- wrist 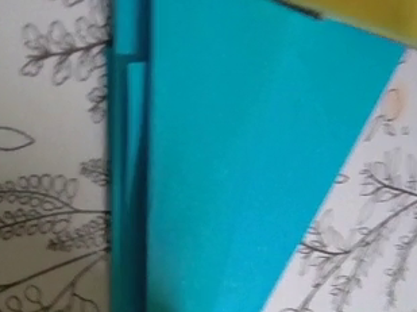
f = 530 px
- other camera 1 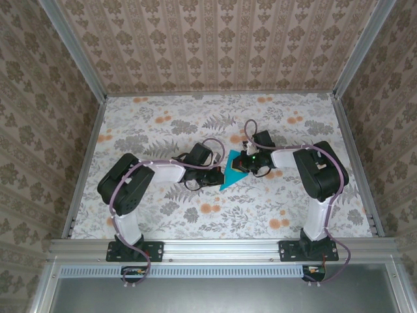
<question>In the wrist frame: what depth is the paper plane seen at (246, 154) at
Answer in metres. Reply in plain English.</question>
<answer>The depth of the paper plane seen at (246, 154) is 0.108 m.</answer>
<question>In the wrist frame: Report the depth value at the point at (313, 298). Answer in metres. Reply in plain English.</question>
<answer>Looking through the camera, the point at (313, 298) is about 0.135 m away.</answer>
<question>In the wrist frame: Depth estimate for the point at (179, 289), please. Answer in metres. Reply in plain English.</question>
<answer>The point at (179, 289) lies at roughly 0.099 m from the camera.</answer>
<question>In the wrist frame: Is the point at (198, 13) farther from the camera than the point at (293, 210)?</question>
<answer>no</answer>
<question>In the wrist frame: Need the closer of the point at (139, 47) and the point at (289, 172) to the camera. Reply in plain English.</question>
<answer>Looking at the point at (139, 47) and the point at (289, 172), what sits nearer the lens is the point at (139, 47).</answer>
